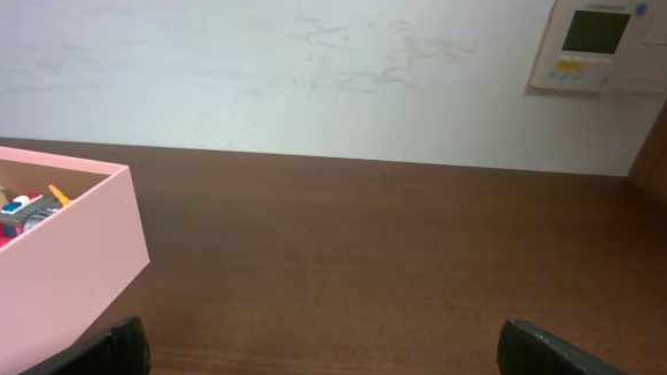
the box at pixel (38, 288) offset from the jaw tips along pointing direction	121 mm
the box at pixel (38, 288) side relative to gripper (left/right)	Left
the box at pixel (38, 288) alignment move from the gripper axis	188 mm left, 82 mm down
